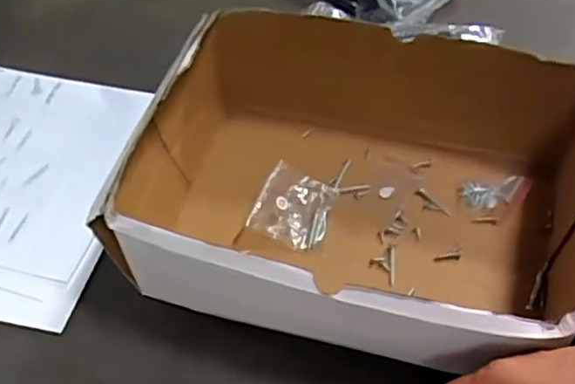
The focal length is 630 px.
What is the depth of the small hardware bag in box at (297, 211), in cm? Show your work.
Edge pixels: (259, 191), (327, 225)
True size: about 5.7 cm
Size in the image = sqrt((327 - 259)^2 + (225 - 191)^2) = 76 px
Distance from the camera = focal length * true size / size in the image = 630 * 5.7 / 76 = 47.2 cm
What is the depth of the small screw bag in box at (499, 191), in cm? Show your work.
Edge pixels: (459, 196), (529, 186)
True size: about 5.5 cm
Size in the image = sqrt((529 - 459)^2 + (196 - 186)^2) = 71 px
Distance from the camera = focal length * true size / size in the image = 630 * 5.5 / 71 = 48.8 cm
